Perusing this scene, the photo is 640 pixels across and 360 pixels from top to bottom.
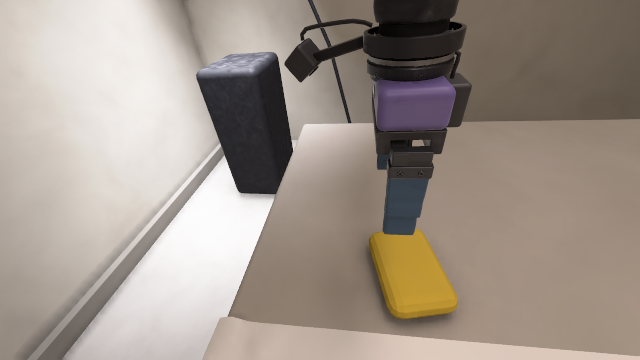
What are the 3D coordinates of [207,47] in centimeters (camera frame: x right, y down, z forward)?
(-90.0, -106.0, 195.3)

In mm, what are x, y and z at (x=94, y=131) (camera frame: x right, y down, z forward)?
(-1109, -238, 1200)

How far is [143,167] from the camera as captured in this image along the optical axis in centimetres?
148.1

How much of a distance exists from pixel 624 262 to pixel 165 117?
2.037 metres

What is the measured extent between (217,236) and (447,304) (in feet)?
4.691

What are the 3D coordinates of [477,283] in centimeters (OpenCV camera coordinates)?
(22.1, 14.5, 34.2)

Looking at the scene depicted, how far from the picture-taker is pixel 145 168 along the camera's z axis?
149.6 cm

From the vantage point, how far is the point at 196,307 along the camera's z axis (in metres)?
1.146

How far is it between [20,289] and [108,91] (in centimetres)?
94.0

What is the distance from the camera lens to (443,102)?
0.160 metres

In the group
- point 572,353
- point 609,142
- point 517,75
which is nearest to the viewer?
point 572,353

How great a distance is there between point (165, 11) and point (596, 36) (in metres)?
2.858

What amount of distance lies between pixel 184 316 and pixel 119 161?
2.925ft

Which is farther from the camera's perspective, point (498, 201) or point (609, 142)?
point (609, 142)

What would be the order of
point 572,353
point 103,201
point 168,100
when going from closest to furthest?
point 572,353 → point 103,201 → point 168,100

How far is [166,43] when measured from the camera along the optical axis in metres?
1.642

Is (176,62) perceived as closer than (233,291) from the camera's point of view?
No

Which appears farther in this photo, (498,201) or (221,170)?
(221,170)

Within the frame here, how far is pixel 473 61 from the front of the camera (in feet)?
5.852

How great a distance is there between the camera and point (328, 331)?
1.010 feet

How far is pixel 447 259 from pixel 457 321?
0.091 meters

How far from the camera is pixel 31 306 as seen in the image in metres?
0.977

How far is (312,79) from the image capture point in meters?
2.004
